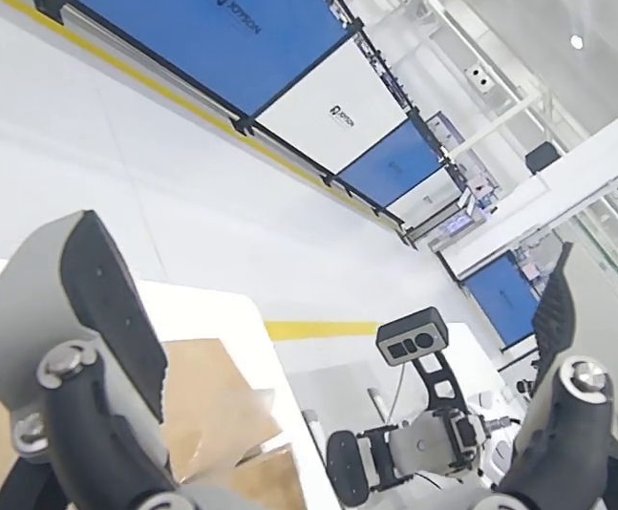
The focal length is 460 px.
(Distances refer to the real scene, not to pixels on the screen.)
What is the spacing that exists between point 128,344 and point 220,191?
2.53m

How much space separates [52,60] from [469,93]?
542.2cm

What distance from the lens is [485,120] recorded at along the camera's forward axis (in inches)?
237.00

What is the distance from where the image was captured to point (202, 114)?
2966 millimetres

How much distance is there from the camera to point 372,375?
2841mm

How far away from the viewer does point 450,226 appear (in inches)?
245.17

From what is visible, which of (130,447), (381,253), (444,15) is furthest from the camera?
(444,15)

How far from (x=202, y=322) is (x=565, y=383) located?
703 millimetres

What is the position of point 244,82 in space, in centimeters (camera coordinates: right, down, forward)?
(-43.9, -117.1, 304.1)

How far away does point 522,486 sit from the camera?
6.9 cm

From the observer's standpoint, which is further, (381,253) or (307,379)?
(381,253)

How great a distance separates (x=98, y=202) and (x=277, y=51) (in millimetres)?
1759

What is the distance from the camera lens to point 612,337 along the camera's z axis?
90 millimetres

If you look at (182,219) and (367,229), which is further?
(367,229)

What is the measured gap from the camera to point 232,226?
244.8cm

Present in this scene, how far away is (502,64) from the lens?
5.98m

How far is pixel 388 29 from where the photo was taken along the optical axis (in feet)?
19.65

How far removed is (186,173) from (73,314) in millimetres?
2393

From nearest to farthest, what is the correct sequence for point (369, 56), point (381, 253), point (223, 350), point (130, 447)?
point (130, 447)
point (223, 350)
point (369, 56)
point (381, 253)

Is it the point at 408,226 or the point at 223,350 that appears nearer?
the point at 223,350

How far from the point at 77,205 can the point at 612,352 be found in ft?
5.74

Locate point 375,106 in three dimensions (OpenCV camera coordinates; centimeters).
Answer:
(57.1, -126.4, 378.5)

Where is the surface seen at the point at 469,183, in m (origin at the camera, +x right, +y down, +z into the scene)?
(2.218, -0.981, 6.145)
